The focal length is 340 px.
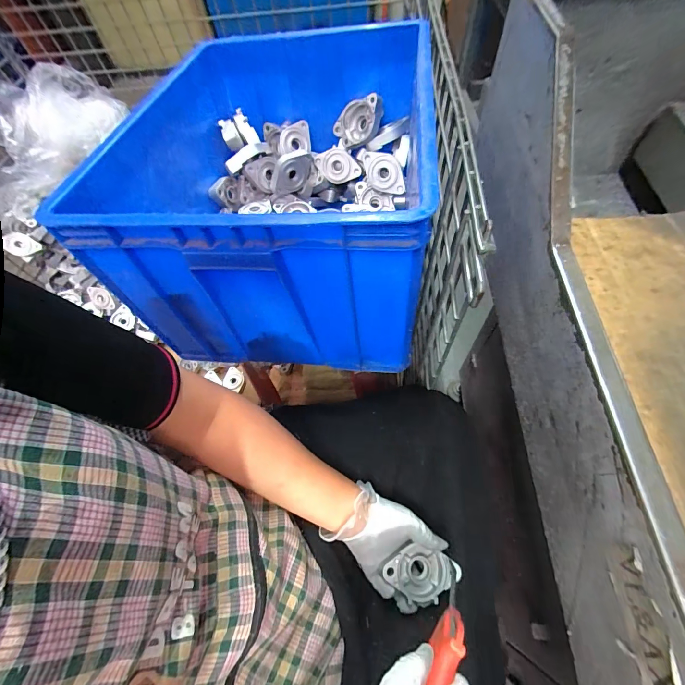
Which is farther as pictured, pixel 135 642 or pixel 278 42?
pixel 278 42

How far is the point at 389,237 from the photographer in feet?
1.04

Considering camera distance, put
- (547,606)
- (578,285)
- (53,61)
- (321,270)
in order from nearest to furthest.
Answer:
(578,285) < (321,270) < (547,606) < (53,61)

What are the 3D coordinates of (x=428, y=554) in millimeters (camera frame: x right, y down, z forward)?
(113, 278, 446)

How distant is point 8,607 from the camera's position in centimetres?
14.1

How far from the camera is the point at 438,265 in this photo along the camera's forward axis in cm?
51.0

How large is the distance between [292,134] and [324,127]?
0.16 metres

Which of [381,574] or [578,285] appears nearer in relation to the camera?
[578,285]

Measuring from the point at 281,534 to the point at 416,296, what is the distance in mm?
308

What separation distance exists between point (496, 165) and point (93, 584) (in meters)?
0.56

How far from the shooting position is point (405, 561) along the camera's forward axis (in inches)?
17.42

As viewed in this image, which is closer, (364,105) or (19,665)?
(19,665)

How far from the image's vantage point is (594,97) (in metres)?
0.49

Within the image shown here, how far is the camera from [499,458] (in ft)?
2.32

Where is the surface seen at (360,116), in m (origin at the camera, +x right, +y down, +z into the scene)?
(0.036, -0.440, 0.659)

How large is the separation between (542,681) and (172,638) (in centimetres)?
60.5

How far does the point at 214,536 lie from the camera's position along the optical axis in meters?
0.33

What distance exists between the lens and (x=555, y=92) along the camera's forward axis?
0.31 metres

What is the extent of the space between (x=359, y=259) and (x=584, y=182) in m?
0.52

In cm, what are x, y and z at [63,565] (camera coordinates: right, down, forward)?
(-13.7, 11.0, 16.7)

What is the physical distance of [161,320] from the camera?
0.49 meters

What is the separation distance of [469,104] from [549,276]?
79.05 inches

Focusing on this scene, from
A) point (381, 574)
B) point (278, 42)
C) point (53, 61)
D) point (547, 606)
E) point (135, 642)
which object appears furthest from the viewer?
point (53, 61)
